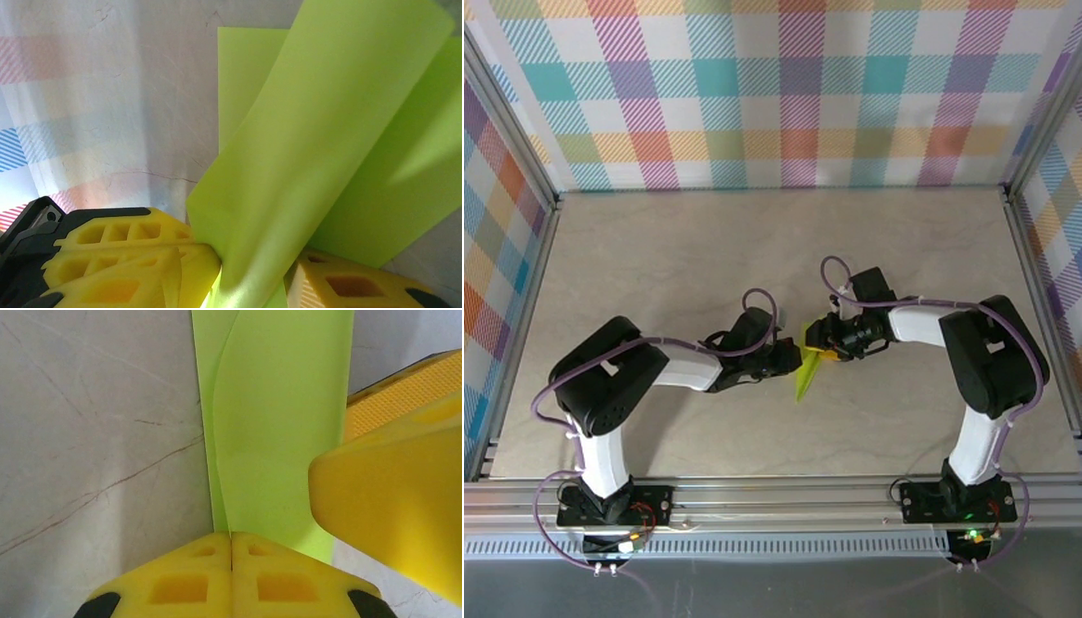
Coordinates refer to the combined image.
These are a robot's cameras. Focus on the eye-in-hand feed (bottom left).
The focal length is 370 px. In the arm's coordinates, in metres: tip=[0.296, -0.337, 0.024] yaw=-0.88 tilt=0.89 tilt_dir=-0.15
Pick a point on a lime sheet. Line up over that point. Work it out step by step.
Lime sheet: at (282, 377)
Spot straight below the gripper: (231, 552)
Offset right in the image ≈ 0.019 m
Offset up in the image ≈ 0.048 m
Image right, in the arm's axes = (cos(yaw), sin(yaw)) = (cos(-0.88), sin(-0.88)) = (0.637, -0.771)
Image up, in the arm's axes = (-sin(yaw), cos(yaw)) = (0.771, 0.637)
Move = offset right × image right + offset up × image up = 0.019 × (0.637, -0.771) + 0.048 × (0.771, 0.637) = (0.049, 0.016) m
Target = tip + move = (0.296, -0.337) + (0.049, 0.016) = (0.345, -0.321) m
Distance to move = √(0.049² + 0.016²) = 0.052 m
Lined up to begin with (within 0.02 m)? 0.052 ≥ 0.02, so no
